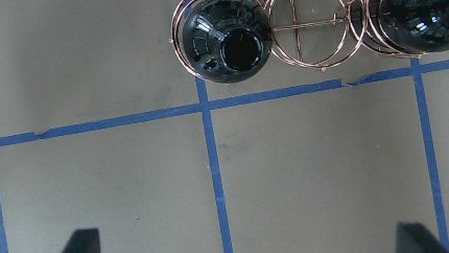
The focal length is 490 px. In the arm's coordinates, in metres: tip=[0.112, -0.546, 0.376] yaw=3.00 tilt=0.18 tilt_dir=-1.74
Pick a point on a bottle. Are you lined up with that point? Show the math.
Bottle: at (226, 36)
Spot straight below the gripper: (220, 134)
Offset right in the image ≈ 0.000 m
Offset up in the image ≈ 0.079 m
Image right, in the arm's axes = (cos(yaw), sin(yaw)) = (cos(3.00), sin(3.00)) = (-0.990, 0.141)
Image up, in the arm's axes = (-sin(yaw), cos(yaw)) = (-0.141, -0.990)
Move = offset right * image right + offset up * image up = 0.000 * (-0.990, 0.141) + 0.079 * (-0.141, -0.990) = (-0.011, -0.078) m
Target = tip + move = (0.112, -0.546) + (-0.011, -0.078) = (0.101, -0.624) m
Distance to move = sqrt((-0.011)^2 + (-0.078)^2) = 0.079 m
Lined up (within 0.02 m)? 0.079 >= 0.02, so no
